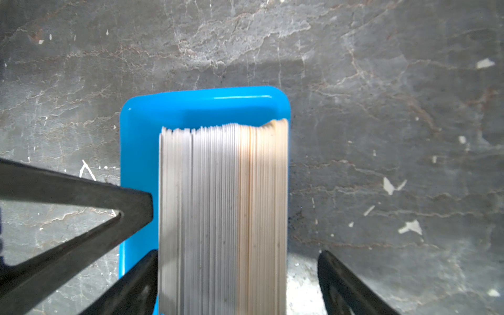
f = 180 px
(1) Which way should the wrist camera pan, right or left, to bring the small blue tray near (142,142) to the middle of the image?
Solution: Left
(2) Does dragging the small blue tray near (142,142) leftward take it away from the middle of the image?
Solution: Yes
